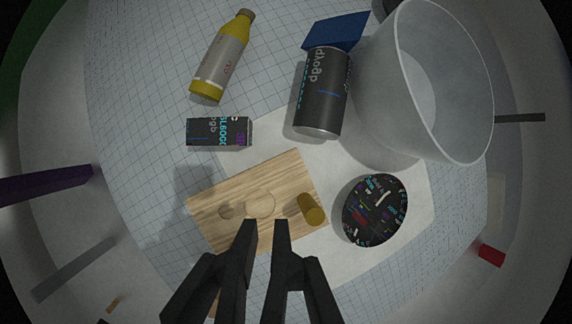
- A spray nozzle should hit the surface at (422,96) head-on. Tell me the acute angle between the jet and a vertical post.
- About 0°
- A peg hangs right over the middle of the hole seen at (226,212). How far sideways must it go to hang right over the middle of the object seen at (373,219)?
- About 23.5 centimeters
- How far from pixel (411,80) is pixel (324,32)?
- About 19.0 centimeters
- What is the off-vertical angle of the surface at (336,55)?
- About 89°
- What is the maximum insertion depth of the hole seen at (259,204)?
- About 0.4 centimeters
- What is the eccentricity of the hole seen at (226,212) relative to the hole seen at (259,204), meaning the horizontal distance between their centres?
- About 5.0 centimeters
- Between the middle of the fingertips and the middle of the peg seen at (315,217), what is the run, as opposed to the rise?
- About 5.4 centimeters
